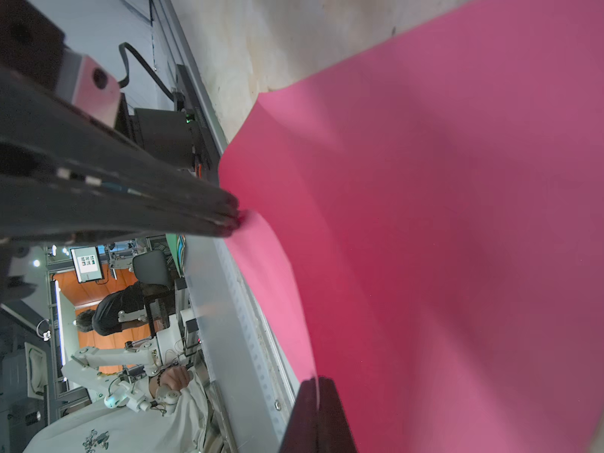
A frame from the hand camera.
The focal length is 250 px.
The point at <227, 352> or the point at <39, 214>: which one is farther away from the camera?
point at <227, 352>
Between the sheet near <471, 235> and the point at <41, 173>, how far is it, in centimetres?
11.9
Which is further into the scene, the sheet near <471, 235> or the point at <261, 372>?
point at <261, 372>
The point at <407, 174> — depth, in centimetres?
9.2
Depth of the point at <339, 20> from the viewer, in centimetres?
11.5
